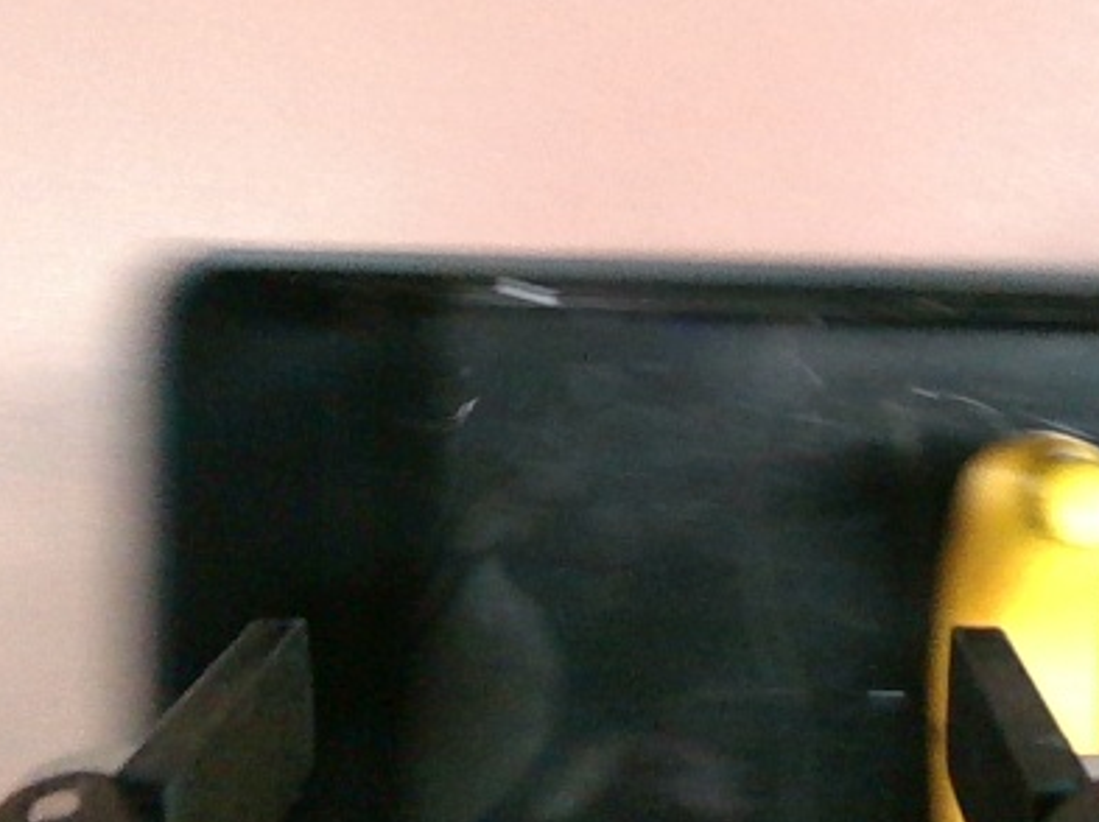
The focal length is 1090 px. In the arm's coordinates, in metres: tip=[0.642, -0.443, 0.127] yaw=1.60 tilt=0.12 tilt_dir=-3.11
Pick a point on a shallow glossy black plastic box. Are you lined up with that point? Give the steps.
Shallow glossy black plastic box: at (717, 434)
Going straight down, the gripper lands at: (661, 522)
Offset right in the image ≈ 0.016 m
Offset up in the image ≈ 0.024 m
Image right, in the arm's axes = (cos(yaw), sin(yaw)) = (cos(1.60), sin(1.60)) = (-0.029, 1.000)
Image up, in the arm's axes = (-sin(yaw), cos(yaw)) = (-1.000, -0.029)
Move = offset right * image right + offset up * image up = 0.016 * (-0.029, 1.000) + 0.024 * (-1.000, -0.029) = (-0.024, 0.015) m
Target = tip + move = (0.642, -0.443) + (-0.024, 0.015) = (0.618, -0.428) m
Distance to move = sqrt((-0.024)^2 + 0.015^2) = 0.028 m
Lined up (within 0.02 m)? 0.028 >= 0.02, so no
